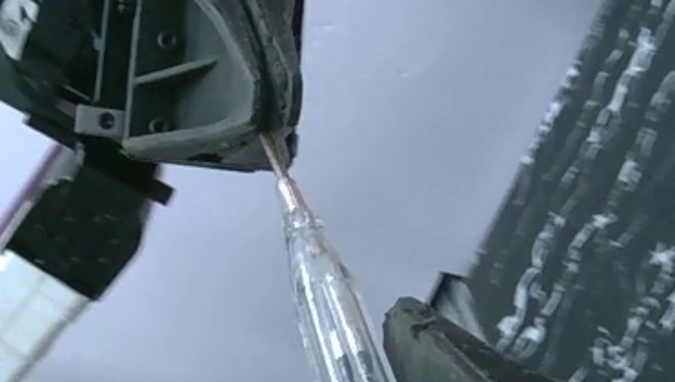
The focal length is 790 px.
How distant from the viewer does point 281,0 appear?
238 mm

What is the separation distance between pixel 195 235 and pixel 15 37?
465 mm

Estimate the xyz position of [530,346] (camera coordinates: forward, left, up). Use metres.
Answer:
(0.628, -0.144, -0.120)

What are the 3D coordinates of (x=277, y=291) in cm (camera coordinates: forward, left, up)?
(80.5, 6.4, -10.3)

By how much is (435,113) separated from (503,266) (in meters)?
0.153

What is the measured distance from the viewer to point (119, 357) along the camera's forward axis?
2.679ft

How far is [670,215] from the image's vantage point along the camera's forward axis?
52.4cm

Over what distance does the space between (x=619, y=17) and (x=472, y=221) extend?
9.01 inches

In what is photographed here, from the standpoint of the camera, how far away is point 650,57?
609 millimetres

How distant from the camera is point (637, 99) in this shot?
0.607 meters

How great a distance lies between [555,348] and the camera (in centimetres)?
59.4

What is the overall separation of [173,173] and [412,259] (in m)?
0.252

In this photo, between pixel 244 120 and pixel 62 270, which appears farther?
pixel 62 270

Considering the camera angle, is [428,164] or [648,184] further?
[428,164]

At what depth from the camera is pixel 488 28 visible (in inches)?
28.83

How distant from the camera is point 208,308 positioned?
804 millimetres

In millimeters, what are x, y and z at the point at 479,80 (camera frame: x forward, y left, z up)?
(748, -125, 99)

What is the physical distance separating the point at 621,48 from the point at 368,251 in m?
0.293

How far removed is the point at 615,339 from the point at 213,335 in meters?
0.422

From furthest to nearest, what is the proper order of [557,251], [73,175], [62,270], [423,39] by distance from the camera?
[423,39] > [557,251] > [62,270] > [73,175]

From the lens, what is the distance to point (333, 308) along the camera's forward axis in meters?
0.139

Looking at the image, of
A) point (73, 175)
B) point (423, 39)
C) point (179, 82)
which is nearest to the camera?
point (179, 82)

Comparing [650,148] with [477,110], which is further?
[477,110]
